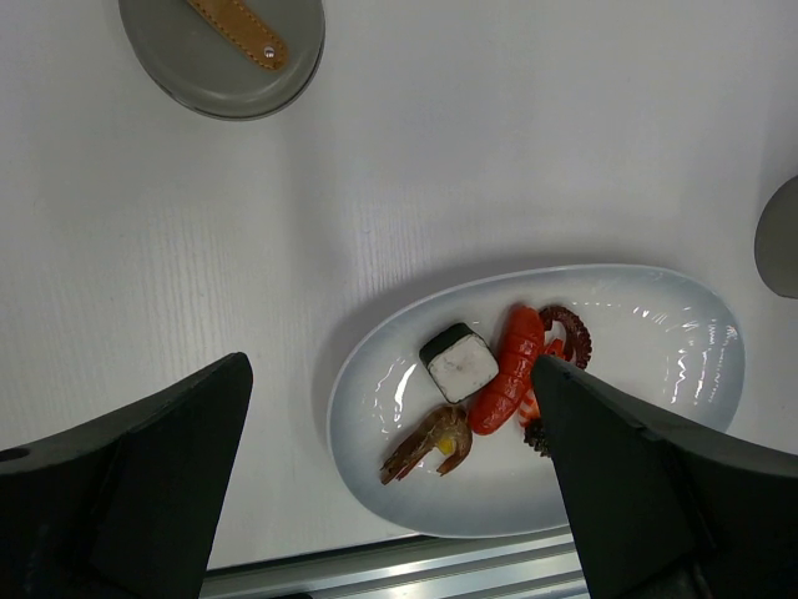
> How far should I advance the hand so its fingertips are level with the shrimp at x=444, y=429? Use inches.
2.8
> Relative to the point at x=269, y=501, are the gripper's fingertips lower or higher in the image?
higher
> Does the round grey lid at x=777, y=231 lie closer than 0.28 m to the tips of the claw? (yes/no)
no
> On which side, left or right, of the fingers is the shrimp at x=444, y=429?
right
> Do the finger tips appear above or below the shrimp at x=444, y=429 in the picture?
above
